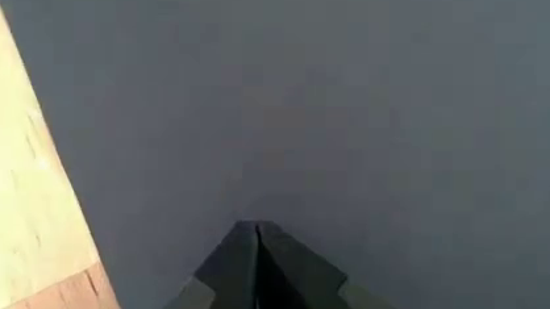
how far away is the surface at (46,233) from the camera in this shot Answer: Somewhere near 10.7 cm.
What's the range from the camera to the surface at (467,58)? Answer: 11.2 cm from the camera.
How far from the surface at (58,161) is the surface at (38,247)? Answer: It comes to 2.4 cm.
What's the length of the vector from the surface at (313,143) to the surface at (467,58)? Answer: They're about 4.2 cm apart.
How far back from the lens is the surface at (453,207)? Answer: It's about 10.6 cm away.
